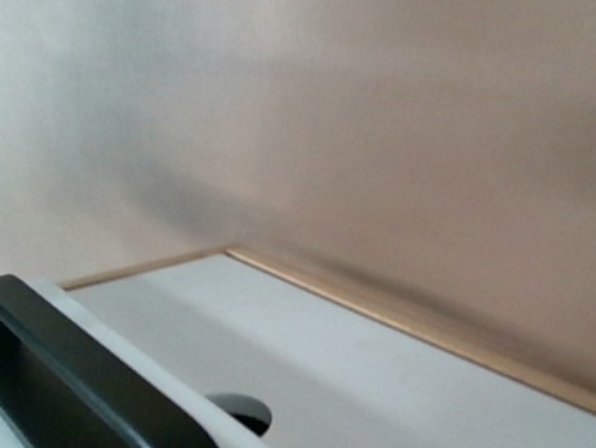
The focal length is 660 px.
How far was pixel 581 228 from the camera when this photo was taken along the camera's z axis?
0.221 metres

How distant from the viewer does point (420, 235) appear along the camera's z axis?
0.945 ft

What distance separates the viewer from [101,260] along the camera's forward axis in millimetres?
625

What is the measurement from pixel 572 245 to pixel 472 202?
48mm

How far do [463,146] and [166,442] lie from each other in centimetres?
16.6

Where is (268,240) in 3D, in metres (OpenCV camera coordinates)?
(-0.016, 0.010, 0.389)

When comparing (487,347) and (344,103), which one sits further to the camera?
(344,103)

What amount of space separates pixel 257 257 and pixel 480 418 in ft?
0.629

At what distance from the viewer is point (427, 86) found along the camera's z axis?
0.269m

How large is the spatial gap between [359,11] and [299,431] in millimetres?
178

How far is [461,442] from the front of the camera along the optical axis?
0.730 feet

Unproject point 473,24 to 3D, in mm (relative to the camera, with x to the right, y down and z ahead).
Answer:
(65, -73, 245)

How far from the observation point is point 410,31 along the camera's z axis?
27.1cm

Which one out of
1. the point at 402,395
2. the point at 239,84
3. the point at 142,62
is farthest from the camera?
the point at 142,62

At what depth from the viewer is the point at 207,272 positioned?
1.264 ft

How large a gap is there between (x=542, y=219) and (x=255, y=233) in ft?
0.662

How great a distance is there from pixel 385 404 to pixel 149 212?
1.028ft

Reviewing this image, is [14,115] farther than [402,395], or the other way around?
[14,115]

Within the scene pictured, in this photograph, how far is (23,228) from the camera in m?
0.800

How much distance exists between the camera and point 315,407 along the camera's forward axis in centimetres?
25.1

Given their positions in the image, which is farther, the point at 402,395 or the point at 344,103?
the point at 344,103

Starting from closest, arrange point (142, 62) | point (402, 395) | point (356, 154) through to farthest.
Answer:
1. point (402, 395)
2. point (356, 154)
3. point (142, 62)

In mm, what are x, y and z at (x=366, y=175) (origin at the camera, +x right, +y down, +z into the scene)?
(32, -22, 310)
